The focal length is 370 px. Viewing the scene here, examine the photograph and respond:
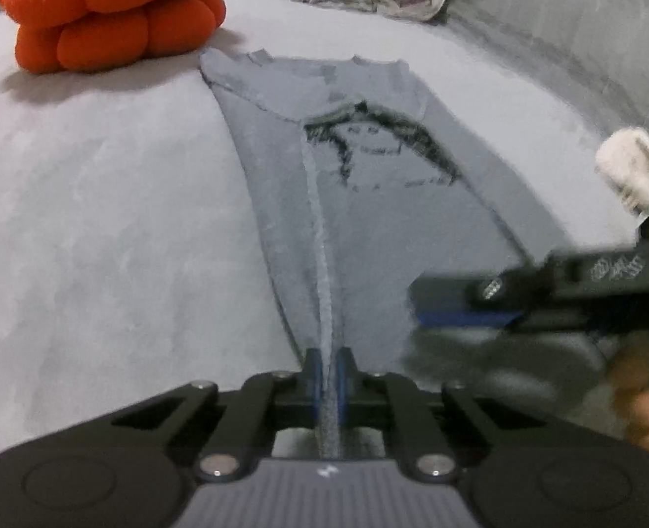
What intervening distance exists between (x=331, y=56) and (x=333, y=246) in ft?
1.473

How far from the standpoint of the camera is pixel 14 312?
16.5cm

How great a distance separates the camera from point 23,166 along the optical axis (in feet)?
0.806

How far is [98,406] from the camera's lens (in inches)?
5.85

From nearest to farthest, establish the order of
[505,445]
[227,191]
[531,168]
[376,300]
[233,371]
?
[505,445]
[233,371]
[376,300]
[227,191]
[531,168]

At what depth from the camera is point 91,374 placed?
158mm

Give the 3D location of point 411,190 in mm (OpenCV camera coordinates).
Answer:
(76, -64, 312)

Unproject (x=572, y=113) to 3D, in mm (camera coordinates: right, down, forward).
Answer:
(575, -350, 664)

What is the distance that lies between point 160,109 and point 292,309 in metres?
0.275

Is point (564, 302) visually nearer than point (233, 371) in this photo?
Yes

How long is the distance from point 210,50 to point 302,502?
0.508m

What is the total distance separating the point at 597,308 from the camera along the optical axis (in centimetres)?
12.1

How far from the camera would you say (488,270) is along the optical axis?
0.268 metres

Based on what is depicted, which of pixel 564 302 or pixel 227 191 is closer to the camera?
pixel 564 302

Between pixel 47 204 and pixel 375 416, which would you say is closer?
pixel 375 416

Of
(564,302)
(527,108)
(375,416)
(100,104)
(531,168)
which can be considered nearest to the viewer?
(375,416)

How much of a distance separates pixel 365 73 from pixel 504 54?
2.203 feet

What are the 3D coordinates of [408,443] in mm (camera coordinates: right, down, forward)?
(16, 35, 64)

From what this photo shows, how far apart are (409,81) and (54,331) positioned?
0.550 metres

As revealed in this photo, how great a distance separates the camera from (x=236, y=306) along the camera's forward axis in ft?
0.672

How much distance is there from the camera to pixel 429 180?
32.9cm

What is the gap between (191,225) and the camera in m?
0.238

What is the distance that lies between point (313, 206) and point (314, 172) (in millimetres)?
46
